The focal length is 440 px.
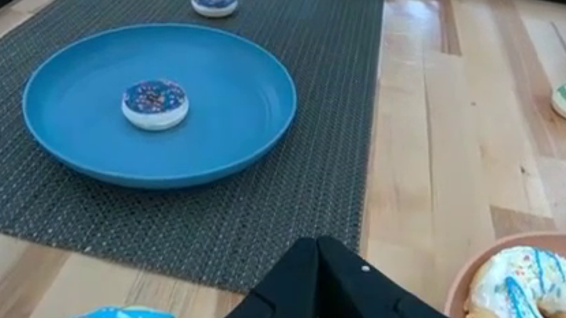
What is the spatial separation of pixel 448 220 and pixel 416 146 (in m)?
0.083

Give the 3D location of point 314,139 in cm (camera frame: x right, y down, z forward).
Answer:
(2.7, -1.6, 37.9)

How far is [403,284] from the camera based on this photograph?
0.284 metres

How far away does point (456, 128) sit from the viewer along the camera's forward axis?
414 mm

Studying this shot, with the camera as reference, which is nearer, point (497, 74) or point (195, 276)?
point (195, 276)

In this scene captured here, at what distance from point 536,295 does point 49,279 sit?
0.276 m

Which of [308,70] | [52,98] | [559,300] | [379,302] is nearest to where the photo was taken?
[379,302]

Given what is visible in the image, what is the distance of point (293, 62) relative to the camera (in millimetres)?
472

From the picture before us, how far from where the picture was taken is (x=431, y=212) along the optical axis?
33.2 centimetres

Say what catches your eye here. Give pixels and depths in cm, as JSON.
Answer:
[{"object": "small bluish mini", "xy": [214, 0], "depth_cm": 53.0}]

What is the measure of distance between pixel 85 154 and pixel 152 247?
0.309 feet

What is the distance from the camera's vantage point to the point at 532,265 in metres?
0.246

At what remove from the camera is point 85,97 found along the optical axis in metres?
0.367

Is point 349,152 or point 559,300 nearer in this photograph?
point 559,300

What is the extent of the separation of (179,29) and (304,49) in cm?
14.3

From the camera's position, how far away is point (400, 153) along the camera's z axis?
1.243 feet

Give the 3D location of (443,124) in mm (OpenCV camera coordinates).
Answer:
(150, -31, 416)

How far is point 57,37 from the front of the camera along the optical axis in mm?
459
